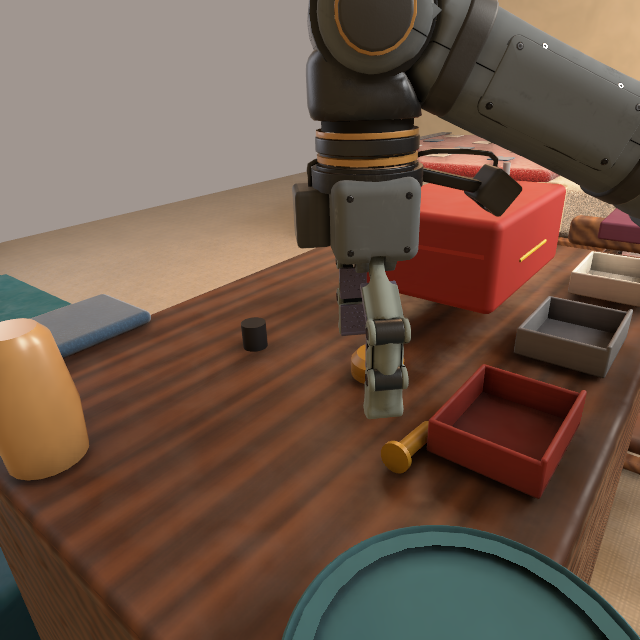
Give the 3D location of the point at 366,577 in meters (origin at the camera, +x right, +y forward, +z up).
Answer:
(0.026, 0.286, -0.147)

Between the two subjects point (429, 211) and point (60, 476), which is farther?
point (429, 211)

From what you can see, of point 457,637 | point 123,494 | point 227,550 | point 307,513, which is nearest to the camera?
point 457,637

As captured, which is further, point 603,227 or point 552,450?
point 603,227

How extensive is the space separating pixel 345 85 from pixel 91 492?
380mm

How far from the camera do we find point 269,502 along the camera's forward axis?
0.413 m

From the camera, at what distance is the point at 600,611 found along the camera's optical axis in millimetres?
258

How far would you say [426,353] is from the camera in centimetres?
62.6

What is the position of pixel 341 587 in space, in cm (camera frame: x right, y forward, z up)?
(1.2, 28.1, -15.0)

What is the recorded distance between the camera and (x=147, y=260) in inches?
149.23

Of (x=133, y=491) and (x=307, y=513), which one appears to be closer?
(x=307, y=513)

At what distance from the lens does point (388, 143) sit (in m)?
0.280

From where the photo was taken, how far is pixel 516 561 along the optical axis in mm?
286

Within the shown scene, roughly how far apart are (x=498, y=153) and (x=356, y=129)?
3.698m

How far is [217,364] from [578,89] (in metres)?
0.473

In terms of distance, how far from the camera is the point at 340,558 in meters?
0.292

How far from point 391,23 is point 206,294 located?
63.1cm

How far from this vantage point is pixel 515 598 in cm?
27.1

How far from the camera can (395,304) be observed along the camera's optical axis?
0.976 ft

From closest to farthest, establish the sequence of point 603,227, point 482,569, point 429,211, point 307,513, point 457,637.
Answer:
point 457,637 < point 482,569 < point 307,513 < point 429,211 < point 603,227

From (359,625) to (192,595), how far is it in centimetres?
13.6

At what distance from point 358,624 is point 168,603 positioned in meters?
0.145

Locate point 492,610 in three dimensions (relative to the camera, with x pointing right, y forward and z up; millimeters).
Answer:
(91, 266, -154)
